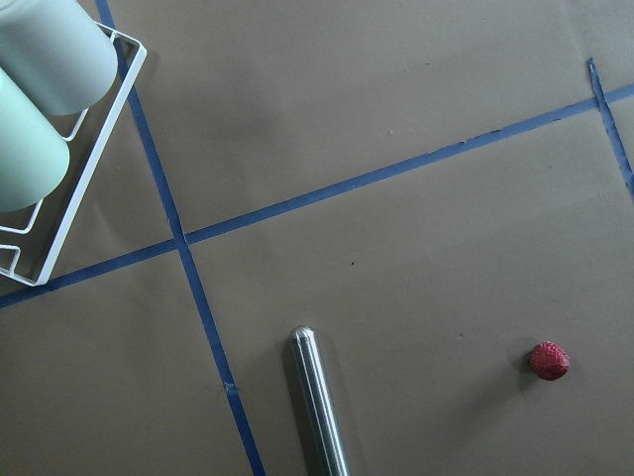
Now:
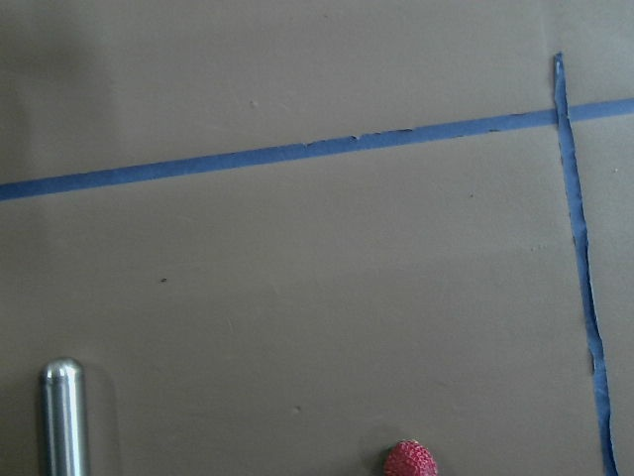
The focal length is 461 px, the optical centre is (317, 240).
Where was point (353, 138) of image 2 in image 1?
[461, 143]
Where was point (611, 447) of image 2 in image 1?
out of view
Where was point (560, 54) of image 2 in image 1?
[591, 58]
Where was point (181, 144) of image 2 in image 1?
[347, 169]
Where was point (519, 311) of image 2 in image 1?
[599, 241]
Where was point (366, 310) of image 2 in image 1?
[493, 259]
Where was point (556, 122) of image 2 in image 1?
[597, 106]
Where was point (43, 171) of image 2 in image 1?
[259, 204]
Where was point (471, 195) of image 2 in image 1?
[549, 167]
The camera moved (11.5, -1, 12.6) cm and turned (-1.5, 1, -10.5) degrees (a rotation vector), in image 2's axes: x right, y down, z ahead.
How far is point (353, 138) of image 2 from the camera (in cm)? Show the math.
Match in image 1: (461, 143)
Lens distortion: small
Corrected for the turn = (461, 143) rotated by (1.5, -1, 10.5) degrees = (469, 158)
Disparity in x = 469 - 353 = 116 px
Pixels from centre = 469 - 317 = 152 px
Depth = (focal length * move right - pixels from centre * move ahead) / disparity = (461 * 11.5 - 152 * 12.6) / 116 = (5301.5 - 1915.2) / 116 = 3386.3 / 116 = 29.2 cm
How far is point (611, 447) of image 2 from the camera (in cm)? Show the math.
Match in image 1: out of view, so can't triangulate
Estimated depth: about 29.4 cm
